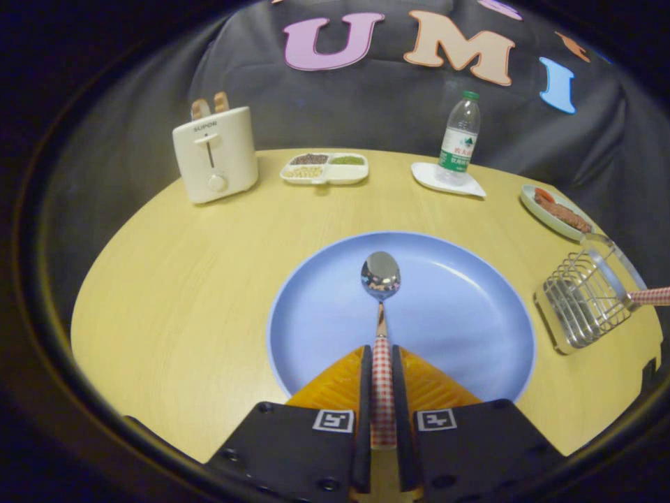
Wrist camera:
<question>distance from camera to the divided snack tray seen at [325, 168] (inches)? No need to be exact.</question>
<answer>15 inches</answer>
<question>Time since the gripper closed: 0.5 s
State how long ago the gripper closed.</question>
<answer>The gripper closed 0.5 s ago.</answer>
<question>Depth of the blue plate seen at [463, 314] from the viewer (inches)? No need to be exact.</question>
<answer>6 inches</answer>
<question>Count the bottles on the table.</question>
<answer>One bottle.</answer>
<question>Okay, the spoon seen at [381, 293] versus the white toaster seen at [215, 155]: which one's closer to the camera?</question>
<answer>The spoon</answer>
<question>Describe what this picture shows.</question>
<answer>A gripper holds a spoon with a checkered handle over a blue plate on a light wooden table, with a toaster, a divided tray of small food pieces, a bottle, a plate of food and a wire rack around it, and colorful letters on a dark cloth behind.</answer>
